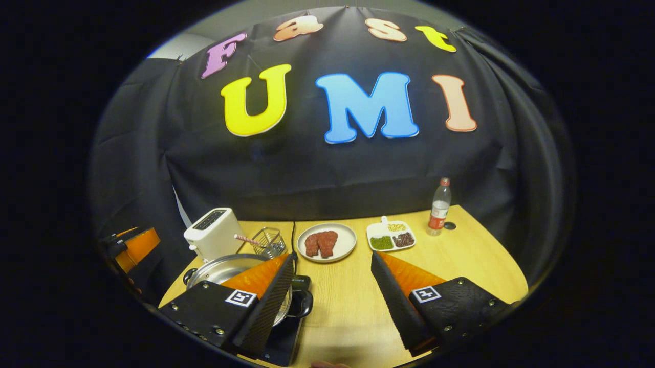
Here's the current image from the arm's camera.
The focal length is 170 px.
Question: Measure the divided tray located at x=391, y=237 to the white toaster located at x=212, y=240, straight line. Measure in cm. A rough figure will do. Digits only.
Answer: 58

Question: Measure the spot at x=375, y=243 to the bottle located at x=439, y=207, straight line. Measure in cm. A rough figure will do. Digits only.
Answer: 25

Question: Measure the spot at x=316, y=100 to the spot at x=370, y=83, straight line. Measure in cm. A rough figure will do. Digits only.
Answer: 21

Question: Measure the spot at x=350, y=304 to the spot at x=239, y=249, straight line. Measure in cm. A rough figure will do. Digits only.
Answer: 45

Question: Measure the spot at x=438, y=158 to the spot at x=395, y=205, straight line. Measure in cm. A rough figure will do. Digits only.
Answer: 28

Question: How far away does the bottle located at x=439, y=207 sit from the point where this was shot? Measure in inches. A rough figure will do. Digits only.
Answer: 17

